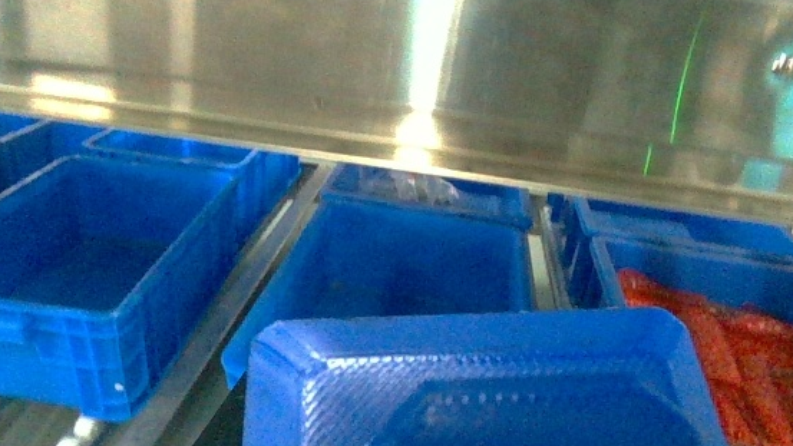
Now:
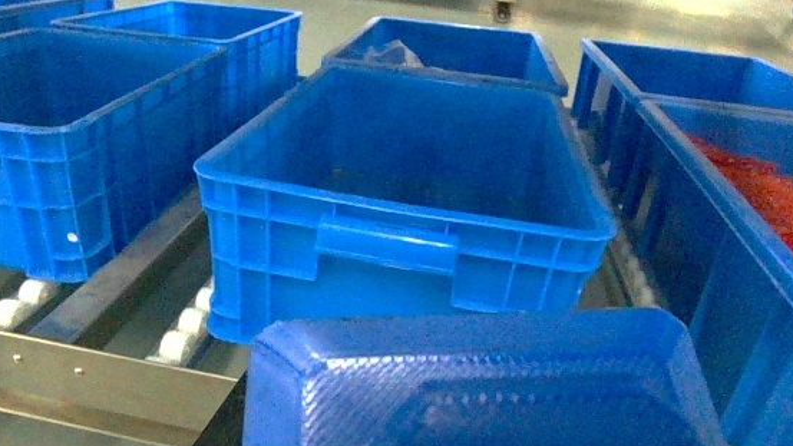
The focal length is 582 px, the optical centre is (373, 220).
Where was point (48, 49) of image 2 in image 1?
[81, 173]
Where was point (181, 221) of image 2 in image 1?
[203, 354]
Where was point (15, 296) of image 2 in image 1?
[71, 432]
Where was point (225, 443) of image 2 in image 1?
on the gripper
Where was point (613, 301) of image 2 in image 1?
hidden
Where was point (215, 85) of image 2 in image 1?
[229, 209]
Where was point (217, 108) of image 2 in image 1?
[229, 226]
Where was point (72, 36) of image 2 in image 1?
[102, 162]
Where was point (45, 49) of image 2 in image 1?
[78, 173]
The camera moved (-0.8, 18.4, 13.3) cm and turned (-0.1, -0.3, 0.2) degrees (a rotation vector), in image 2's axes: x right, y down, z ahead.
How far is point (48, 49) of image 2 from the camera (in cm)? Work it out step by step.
Same point in image 1: (81, 173)
Lens distortion: small
With the camera's turn undone = (81, 173) rotated by (0.1, 0.3, -0.2) degrees = (85, 173)
Parallax in y = 173 - 49 = 124 px
Pixels from centre = 173 - 220 = -47 px
Depth = (focal length * move down - pixels from centre * move ahead) / parallax = (582 * 18.4 - (-47) * 13.3) / 124 = (10708.8 - (-625.1)) / 124 = 11333.9 / 124 = 91.4 cm
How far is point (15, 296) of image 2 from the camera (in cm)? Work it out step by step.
Same point in image 1: (71, 432)
Lens distortion: small
With the camera's turn undone = (71, 432) rotated by (0.1, 0.3, -0.2) degrees = (76, 431)
Parallax in y = 431 - 296 = 135 px
Pixels from centre = 431 - 220 = 211 px
Depth = (focal length * move down - pixels from centre * move ahead) / parallax = (582 * 18.4 - 211 * 13.3) / 135 = (10708.8 - 2806.3) / 135 = 7902.5 / 135 = 58.5 cm
